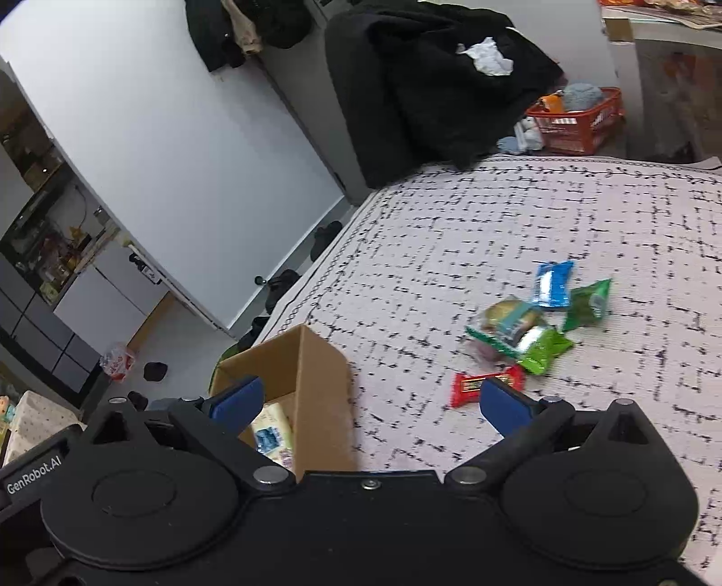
Estimate how far point (326, 229) lies from point (338, 432) in the physical scene.
1: 55 inches
2: 104 inches
Answer: 1
Compare the depth of point (179, 135) and point (326, 229). Which is farther?
1: point (326, 229)
2: point (179, 135)
Answer: 1
Camera distance of point (338, 432)?
1: 12 inches
2: 16 inches
3: 6 inches
4: 8 inches
Answer: 1
Please determine how far apart point (203, 244) and point (163, 361) are.
1: 141 inches
2: 71 inches
3: 36 inches
4: 18 inches
Answer: 3
Quick one: depth of point (206, 428)?
1: 3 inches
2: 1 inch
Answer: 1
How much more remote from the camera is point (163, 361) than point (203, 244)?
1: 30 inches
2: 10 inches
3: 17 inches
Answer: 3
So how far is point (179, 135) from point (378, 57)?
1: 25 inches
2: 106 inches
3: 66 inches
4: 41 inches
Answer: 4
At what distance from the camera does point (378, 57) appear?
1: 18 inches
2: 34 inches
3: 65 inches
4: 124 inches
Answer: 1
